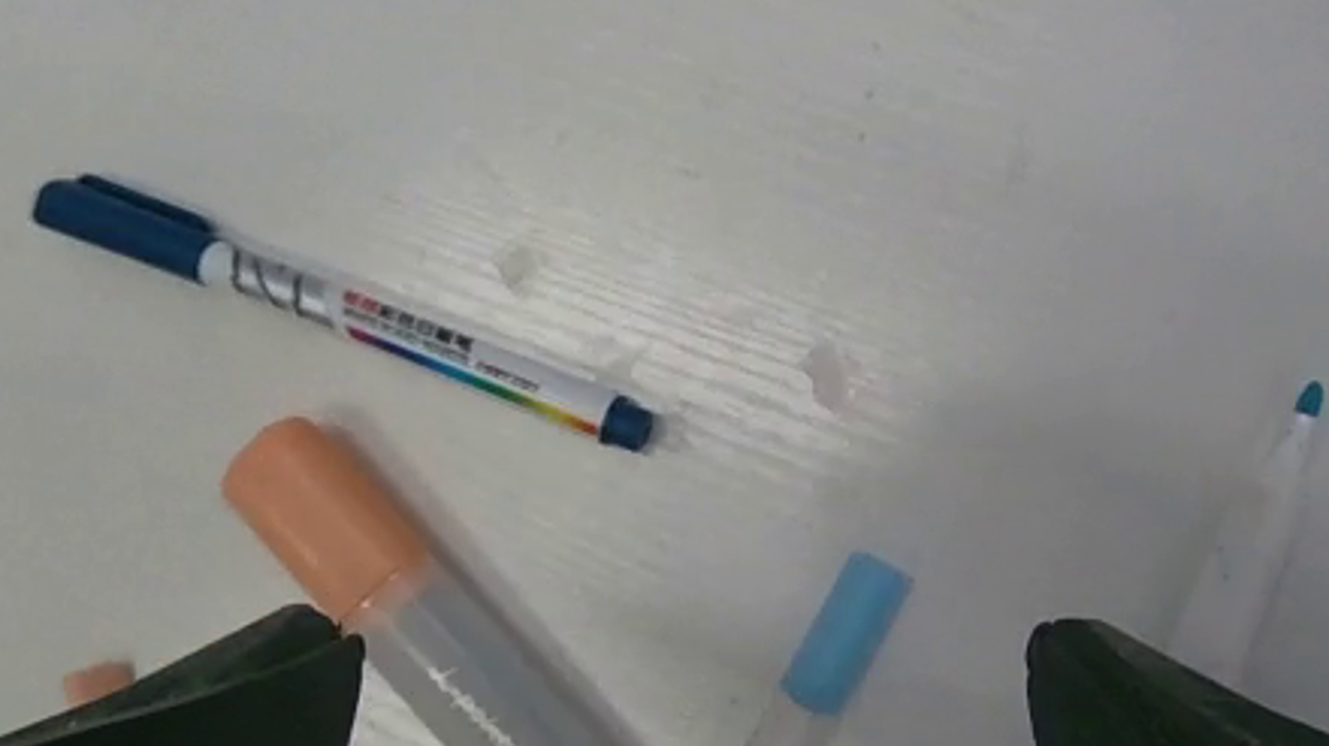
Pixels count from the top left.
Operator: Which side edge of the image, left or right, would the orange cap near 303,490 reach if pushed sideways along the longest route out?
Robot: Right.
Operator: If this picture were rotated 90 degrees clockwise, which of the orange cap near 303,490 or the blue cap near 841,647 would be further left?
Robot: The blue cap.
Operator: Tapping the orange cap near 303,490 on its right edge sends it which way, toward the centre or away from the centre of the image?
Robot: Away from the centre.
